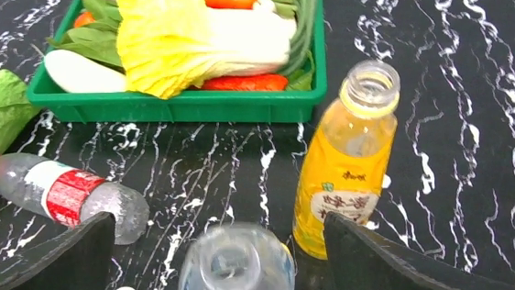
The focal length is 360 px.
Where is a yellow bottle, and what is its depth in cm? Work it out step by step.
Location: (346, 159)
Endpoints: (308, 149), (386, 169)
Span in the image = sqrt((386 - 308)**2 + (169 - 149)**2) = 81 px
Physical span ~ 5.2 cm
Distance = focal length * physical span / span in the image = 360 * 5.2 / 81 = 23.1 cm
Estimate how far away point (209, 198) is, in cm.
41.3
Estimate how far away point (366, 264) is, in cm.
10.6
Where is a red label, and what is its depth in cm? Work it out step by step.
Location: (73, 186)
Endpoints: (56, 220), (85, 171)
Span in the image = sqrt((85 - 56)**2 + (220 - 171)**2) = 57 px
Physical span ~ 5.9 cm
Distance = focal length * physical span / span in the image = 360 * 5.9 / 57 = 37.3 cm
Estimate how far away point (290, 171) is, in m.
0.418
